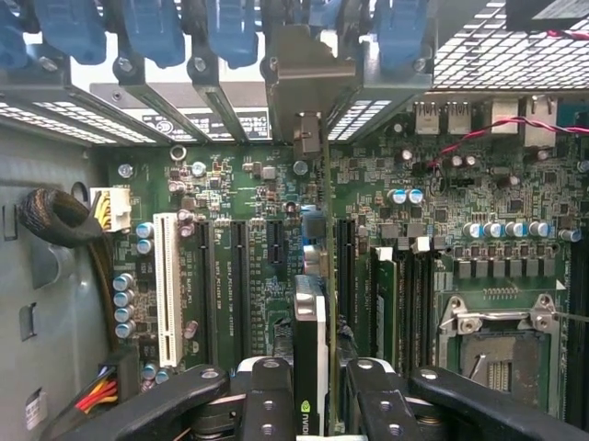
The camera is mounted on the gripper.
* **estimated depth of the processor socket at (x=497, y=354):** 22.0 centimetres
* **estimated depth of the gpu at (x=311, y=321):** 12.0 centimetres
* **estimated depth of the spot at pixel (x=206, y=139):** 19.4 centimetres
* **estimated depth of the spot at pixel (x=31, y=232):** 14.6 centimetres
